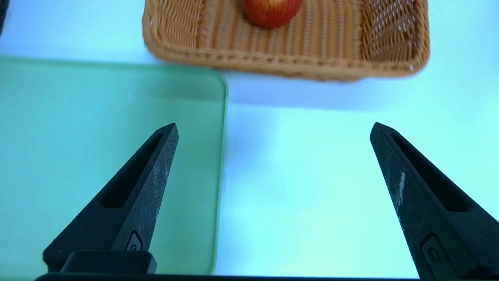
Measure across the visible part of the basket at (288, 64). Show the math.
Actual span: about 29.2 cm
Edge pixels: (144, 40), (429, 40)
Span in the image = 429 - 144 = 285 px
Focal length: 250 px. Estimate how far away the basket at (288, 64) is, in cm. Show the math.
Depth = focal length * actual span / span in the image = 250 * 29.2 / 285 = 25.6 cm
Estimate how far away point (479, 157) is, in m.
0.325
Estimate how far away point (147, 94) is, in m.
0.328
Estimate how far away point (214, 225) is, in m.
0.294
